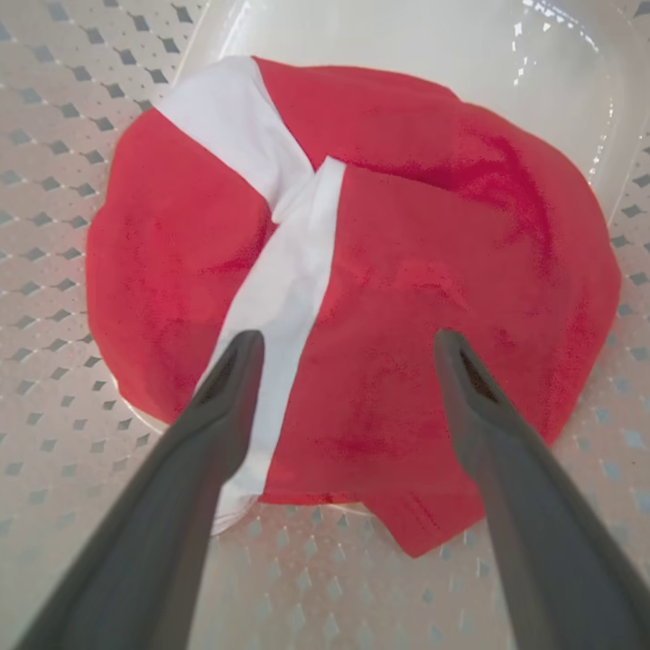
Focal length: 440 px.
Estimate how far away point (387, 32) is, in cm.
18.2
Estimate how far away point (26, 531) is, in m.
0.136
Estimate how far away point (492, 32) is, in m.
0.176
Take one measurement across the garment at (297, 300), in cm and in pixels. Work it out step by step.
Actual span: about 18.9 cm
Opposite edges: (87, 273), (604, 340)
Span in the image = sqrt((604 - 87)^2 + (340 - 273)^2) = 521 px
